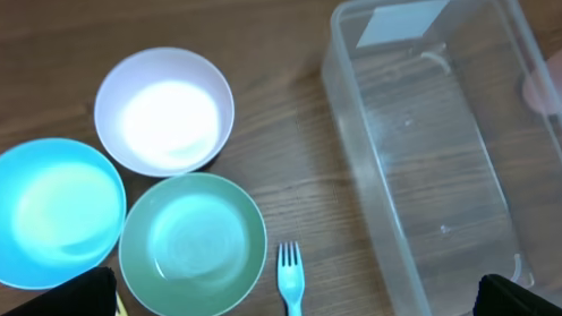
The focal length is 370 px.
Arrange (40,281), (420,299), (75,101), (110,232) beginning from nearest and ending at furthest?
(420,299), (40,281), (110,232), (75,101)

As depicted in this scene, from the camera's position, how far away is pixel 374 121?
40.1 centimetres

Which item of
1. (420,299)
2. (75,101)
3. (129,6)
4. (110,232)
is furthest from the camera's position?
(129,6)

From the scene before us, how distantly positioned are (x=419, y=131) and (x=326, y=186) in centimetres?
12.5

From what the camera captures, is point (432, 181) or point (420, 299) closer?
point (420, 299)

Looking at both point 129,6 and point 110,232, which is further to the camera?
point 129,6

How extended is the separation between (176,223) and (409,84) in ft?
0.964

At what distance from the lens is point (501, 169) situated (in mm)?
396

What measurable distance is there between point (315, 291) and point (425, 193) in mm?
156

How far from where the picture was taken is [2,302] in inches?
12.86

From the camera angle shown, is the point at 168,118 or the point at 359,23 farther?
the point at 168,118

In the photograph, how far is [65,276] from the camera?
321mm

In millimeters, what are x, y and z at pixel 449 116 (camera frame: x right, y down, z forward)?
(193, -48, 413)

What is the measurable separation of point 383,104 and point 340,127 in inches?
2.38

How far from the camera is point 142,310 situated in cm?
33.7

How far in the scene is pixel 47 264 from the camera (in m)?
0.328

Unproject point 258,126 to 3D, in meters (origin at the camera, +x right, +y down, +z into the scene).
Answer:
(-0.022, -0.033, 0.386)

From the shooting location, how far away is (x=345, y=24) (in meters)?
0.330

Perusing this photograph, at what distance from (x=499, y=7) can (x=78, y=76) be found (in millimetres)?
420

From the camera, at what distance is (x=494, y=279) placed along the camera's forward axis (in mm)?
85

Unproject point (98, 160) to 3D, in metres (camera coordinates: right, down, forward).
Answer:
(-0.157, 0.002, 0.323)

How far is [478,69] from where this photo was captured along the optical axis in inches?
15.42

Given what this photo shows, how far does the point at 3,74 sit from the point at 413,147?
1.391 ft
